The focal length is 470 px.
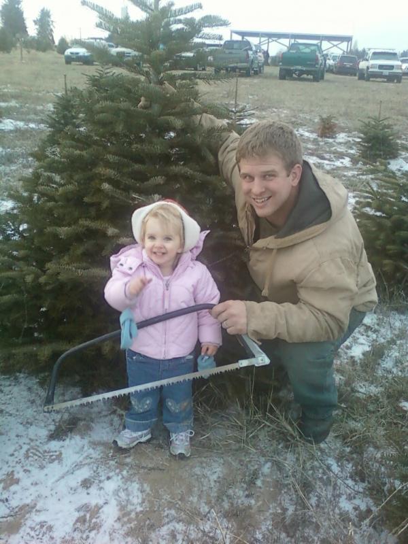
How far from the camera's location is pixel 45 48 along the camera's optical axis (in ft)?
125

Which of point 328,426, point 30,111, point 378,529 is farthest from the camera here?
point 30,111

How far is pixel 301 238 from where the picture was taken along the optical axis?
240cm

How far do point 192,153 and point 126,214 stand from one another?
1.92ft

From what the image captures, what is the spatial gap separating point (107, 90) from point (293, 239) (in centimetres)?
156

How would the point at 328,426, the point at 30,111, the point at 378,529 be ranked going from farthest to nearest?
the point at 30,111 > the point at 328,426 > the point at 378,529

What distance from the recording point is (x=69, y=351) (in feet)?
7.55

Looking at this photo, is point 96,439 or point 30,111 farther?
point 30,111

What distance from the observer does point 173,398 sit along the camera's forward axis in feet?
8.98

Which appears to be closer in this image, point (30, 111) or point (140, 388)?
point (140, 388)

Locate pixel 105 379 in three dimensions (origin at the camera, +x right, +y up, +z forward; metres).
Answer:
(-0.65, -0.71, 3.11)

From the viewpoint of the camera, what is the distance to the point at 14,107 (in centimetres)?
1274

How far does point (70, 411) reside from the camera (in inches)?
119

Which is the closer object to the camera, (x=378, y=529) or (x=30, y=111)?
(x=378, y=529)

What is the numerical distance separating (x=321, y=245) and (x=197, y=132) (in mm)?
1031

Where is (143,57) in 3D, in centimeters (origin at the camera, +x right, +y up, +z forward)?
(-35, 125, 276)

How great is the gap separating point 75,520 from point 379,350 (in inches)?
105

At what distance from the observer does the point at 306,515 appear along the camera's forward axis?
245 centimetres

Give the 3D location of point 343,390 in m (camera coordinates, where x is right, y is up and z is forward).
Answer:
(0.99, -0.84, 3.36)

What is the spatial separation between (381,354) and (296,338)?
5.95ft

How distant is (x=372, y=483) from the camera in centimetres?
261

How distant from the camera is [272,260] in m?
2.58

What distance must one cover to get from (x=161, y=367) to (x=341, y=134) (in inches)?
436
